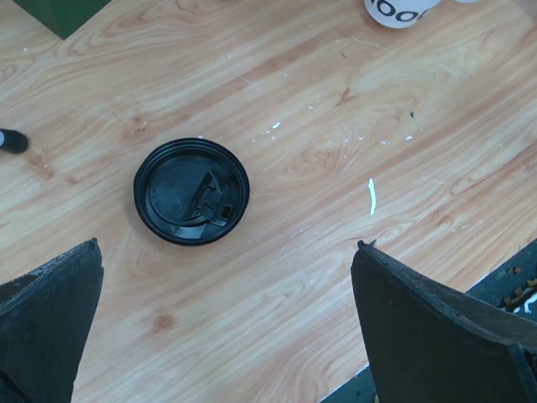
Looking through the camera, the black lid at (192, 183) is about 36.2 cm away.
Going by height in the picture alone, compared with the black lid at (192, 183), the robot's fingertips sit lower.
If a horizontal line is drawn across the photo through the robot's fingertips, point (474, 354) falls below it.
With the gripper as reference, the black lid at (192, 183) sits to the left.
